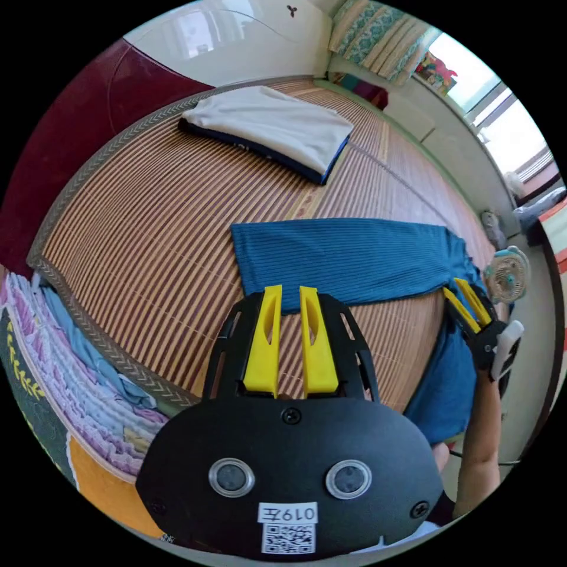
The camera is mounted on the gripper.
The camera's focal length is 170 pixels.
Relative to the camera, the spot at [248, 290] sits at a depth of 195 mm.
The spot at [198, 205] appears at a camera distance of 201 mm.
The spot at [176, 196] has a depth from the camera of 193 mm.
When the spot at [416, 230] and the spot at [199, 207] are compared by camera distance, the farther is the spot at [416, 230].
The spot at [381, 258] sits 256 mm from the camera.
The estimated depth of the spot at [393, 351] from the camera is 229 mm.
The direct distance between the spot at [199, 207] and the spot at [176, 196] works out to 46 mm.
